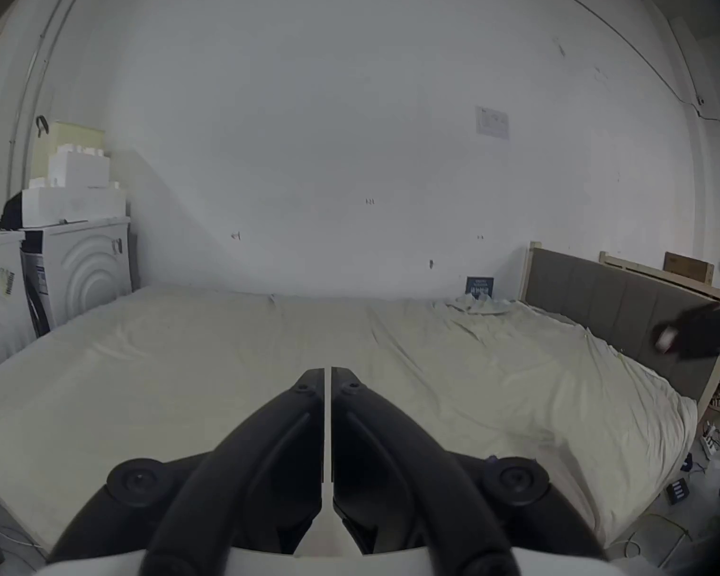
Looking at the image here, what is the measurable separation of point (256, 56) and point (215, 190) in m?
0.757

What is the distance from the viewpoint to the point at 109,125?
0.917 meters

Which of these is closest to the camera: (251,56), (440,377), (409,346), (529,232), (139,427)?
(139,427)

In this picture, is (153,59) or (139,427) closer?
(139,427)

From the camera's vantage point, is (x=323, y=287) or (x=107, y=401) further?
(x=323, y=287)

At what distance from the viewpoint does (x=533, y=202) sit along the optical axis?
4.309 feet

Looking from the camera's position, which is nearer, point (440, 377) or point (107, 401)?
point (107, 401)

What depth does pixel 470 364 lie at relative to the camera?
0.735m

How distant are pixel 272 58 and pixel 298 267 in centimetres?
110.9

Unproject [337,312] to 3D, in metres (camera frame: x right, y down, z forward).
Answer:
(-0.085, 0.098, 1.052)

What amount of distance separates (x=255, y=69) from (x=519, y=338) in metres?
1.694

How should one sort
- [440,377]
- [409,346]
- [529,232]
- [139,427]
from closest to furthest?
1. [139,427]
2. [440,377]
3. [409,346]
4. [529,232]

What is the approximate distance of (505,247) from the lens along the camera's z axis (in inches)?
53.68

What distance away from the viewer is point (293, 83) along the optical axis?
1.027 metres

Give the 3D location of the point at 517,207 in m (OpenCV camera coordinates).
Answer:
(0.890, -0.422, 1.310)

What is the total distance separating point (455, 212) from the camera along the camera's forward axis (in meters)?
1.283

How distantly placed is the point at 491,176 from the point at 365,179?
2.246 feet

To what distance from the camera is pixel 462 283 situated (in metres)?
1.388

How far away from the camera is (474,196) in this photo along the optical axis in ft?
4.172

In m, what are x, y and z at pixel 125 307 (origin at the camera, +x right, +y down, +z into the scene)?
(-0.894, 0.102, 0.775)

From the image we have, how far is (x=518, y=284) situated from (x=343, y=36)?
167.6 cm

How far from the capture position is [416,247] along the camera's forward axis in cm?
130.9

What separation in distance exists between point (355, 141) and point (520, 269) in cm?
115.0
